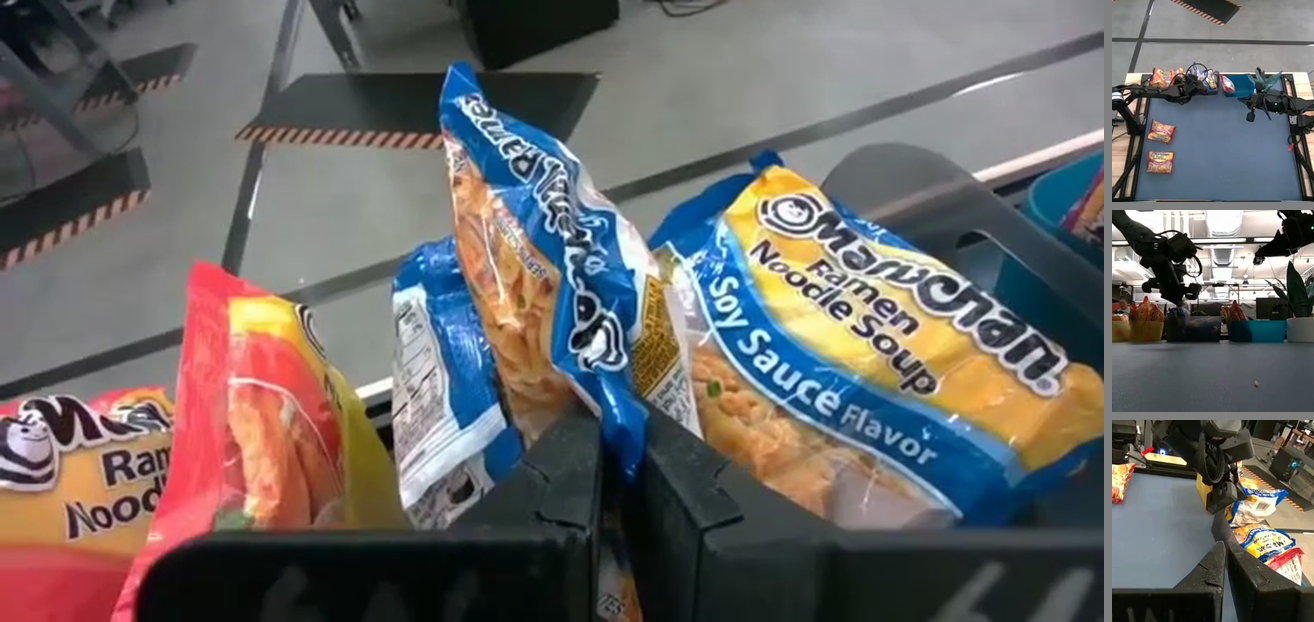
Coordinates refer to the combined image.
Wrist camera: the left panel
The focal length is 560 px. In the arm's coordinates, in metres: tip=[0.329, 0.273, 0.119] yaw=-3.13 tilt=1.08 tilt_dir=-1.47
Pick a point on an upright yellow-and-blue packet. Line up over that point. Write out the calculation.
Upright yellow-and-blue packet: at (536, 295)
Spot straight below the gripper: (608, 413)
Error right in the image ≈ -0.012 m
Error up in the image ≈ 0.018 m
Image right, in the arm's axes = (cos(yaw), sin(yaw)) = (cos(-3.13), sin(-3.13)) = (-1.000, -0.012)
Image up, in the arm's axes = (-sin(yaw), cos(yaw)) = (0.012, -1.000)
Move = error right × image right + error up × image up = -0.012 × (-1.000, -0.012) + 0.018 × (0.012, -1.000) = (0.012, -0.018) m
Goal = tip + move = (0.329, 0.273) + (0.012, -0.018) = (0.341, 0.255) m
Length of the move = √(0.012² + (-0.018)²) = 0.022 m
Lined up before the move (within 0.02 m)? 0.022 ≥ 0.02, so no
